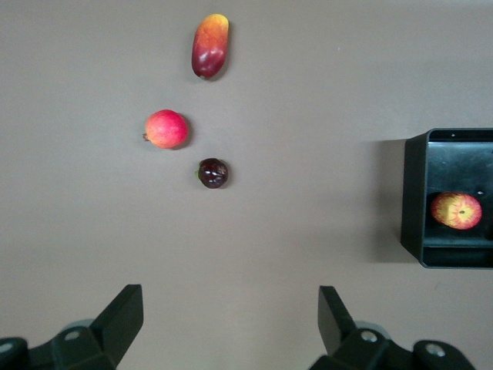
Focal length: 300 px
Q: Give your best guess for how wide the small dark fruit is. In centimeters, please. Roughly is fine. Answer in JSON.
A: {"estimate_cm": 6}
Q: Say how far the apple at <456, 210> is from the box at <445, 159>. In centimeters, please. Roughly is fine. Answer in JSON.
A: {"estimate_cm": 11}
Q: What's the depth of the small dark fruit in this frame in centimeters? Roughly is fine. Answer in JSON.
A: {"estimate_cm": 58}
